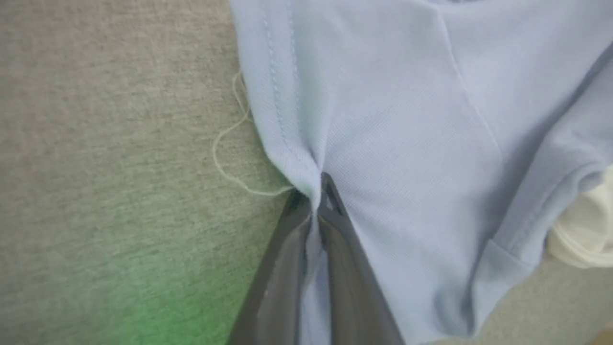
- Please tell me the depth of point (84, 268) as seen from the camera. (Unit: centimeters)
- 6.4 centimeters.
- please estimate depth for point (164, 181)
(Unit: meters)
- 0.068 meters.
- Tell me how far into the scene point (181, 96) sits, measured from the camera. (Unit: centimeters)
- 6.9 centimeters.
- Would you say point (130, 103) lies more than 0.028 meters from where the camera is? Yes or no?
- Yes.
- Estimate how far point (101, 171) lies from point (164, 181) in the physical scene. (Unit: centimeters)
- 1.7 centimeters.
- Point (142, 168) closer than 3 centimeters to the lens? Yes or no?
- No.
